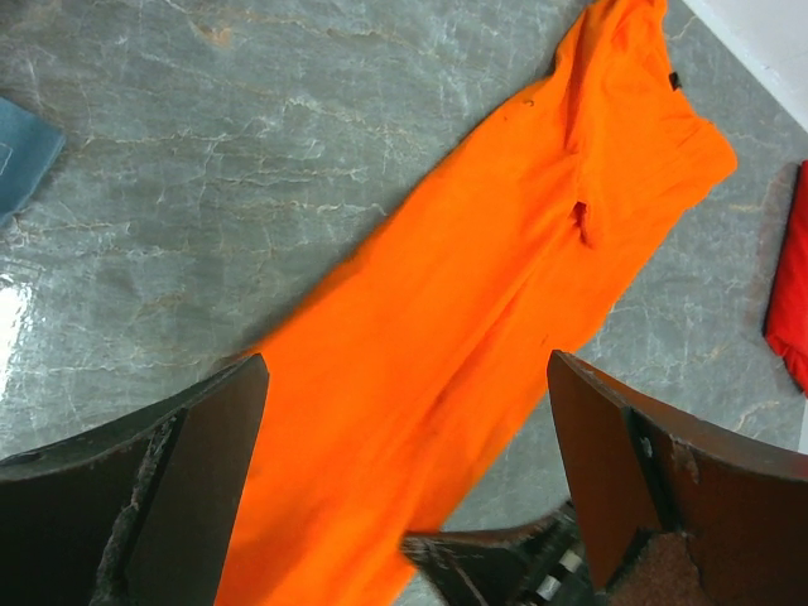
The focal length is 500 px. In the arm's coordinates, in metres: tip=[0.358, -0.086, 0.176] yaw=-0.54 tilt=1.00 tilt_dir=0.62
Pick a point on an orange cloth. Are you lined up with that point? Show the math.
Orange cloth: at (408, 366)
Spot straight below the gripper: (260, 339)
Gap right in the picture ~ 0.096 m
Gap up in the picture ~ -0.022 m
Picture right, in the arm's axes = (cos(yaw), sin(yaw)) = (cos(-0.54), sin(-0.54)) = (0.858, -0.514)
Picture up, in the arm's axes = (-sin(yaw), cos(yaw)) = (0.514, 0.858)
Move = gap right * picture right + gap up * picture up = 0.096 * (0.858, -0.514) + (-0.022) * (0.514, 0.858) = (0.071, -0.068) m
Target = tip + move = (0.358, -0.086) + (0.071, -0.068) = (0.429, -0.154) m
Length of the move = sqrt(0.071**2 + (-0.068)**2) = 0.098 m
Lined up (within 0.02 m)? 0.098 >= 0.02, so no
